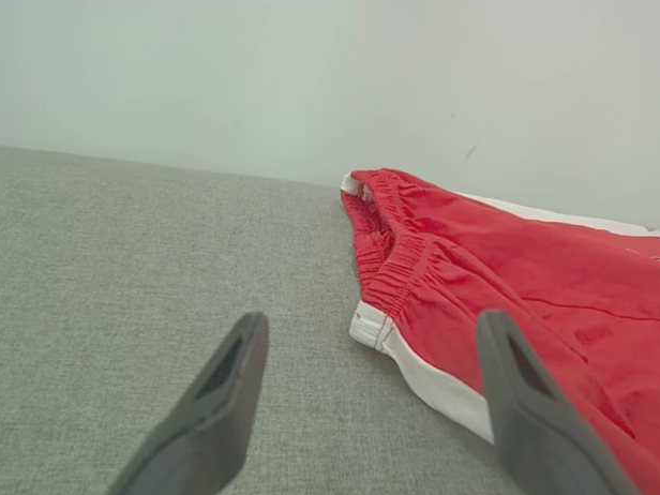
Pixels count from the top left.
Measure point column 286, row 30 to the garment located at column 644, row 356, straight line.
16.8 inches

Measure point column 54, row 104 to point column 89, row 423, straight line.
17.4 inches

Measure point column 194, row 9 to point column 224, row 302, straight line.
14.1 inches

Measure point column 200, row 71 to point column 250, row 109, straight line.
2.3 inches

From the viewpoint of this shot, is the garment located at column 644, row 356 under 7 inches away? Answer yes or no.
No

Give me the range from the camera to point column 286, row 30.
20.6 inches

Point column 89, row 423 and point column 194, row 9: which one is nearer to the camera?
Point column 89, row 423

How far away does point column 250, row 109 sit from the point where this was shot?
22.0 inches

